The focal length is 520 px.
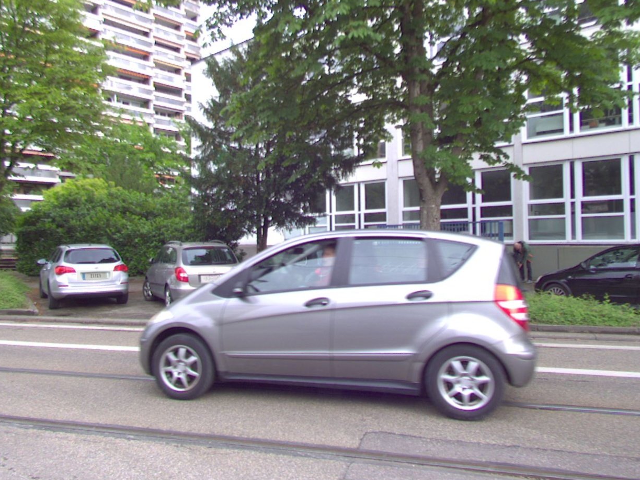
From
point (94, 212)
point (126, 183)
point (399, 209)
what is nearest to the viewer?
point (94, 212)

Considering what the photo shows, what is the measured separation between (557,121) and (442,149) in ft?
32.5

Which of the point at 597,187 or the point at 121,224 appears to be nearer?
the point at 121,224

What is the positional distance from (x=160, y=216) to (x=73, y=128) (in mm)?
6488

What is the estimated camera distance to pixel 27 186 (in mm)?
49287

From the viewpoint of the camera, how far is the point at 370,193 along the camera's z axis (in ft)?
93.4

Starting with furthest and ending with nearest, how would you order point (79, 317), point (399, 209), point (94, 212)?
point (399, 209) > point (94, 212) > point (79, 317)

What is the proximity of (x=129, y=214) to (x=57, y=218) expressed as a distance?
2847 millimetres

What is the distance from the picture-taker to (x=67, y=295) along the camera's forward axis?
1151 cm

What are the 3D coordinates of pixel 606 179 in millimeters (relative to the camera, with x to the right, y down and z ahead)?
(13433, -2779, 24811)

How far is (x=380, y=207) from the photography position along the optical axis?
28795mm

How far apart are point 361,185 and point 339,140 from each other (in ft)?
25.7

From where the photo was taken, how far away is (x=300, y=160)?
46.9 feet

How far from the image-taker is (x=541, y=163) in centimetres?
1932

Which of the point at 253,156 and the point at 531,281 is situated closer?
the point at 531,281

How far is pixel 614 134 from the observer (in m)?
17.7

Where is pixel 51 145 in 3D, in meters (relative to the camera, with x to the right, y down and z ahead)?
(-7.82, -2.69, 14.89)

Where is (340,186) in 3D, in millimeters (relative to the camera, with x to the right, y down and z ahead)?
(678, -1726, 17373)

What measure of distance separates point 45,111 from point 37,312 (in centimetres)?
564

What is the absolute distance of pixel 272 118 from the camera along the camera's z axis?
11.1m

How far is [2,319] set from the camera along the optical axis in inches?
428

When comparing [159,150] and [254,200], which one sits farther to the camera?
[159,150]

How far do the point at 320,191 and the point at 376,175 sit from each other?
299 inches
